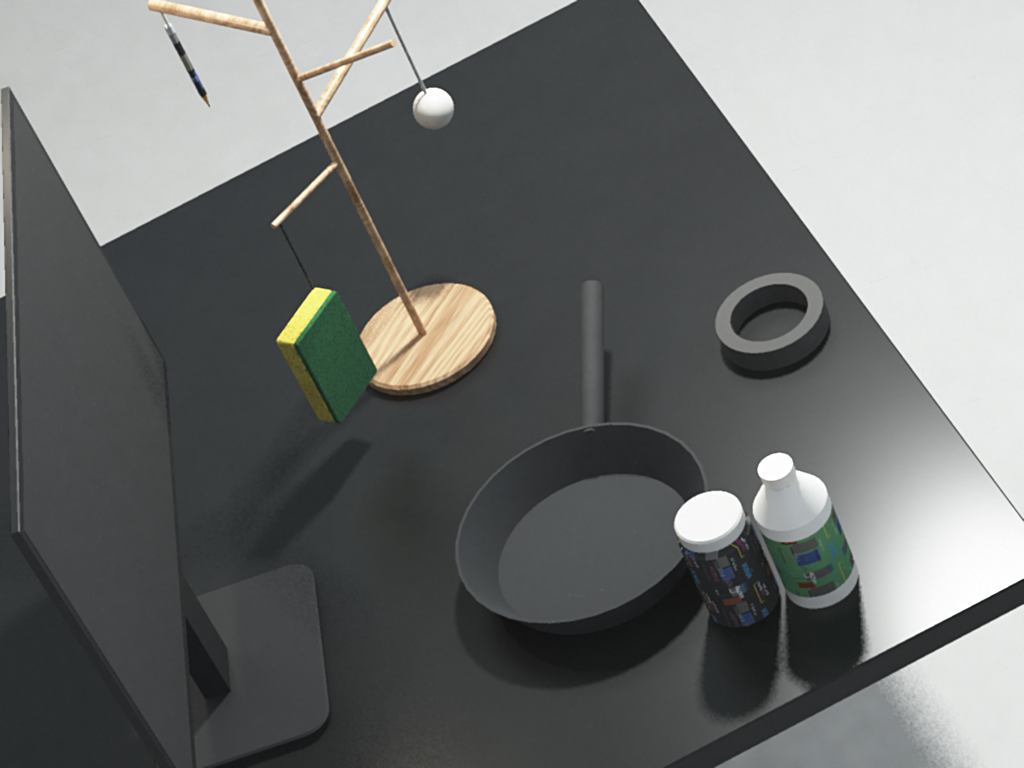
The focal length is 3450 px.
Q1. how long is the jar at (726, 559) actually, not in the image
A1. 0.13 meters

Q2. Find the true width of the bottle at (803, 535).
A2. 0.06 meters

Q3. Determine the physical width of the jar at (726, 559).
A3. 0.06 meters

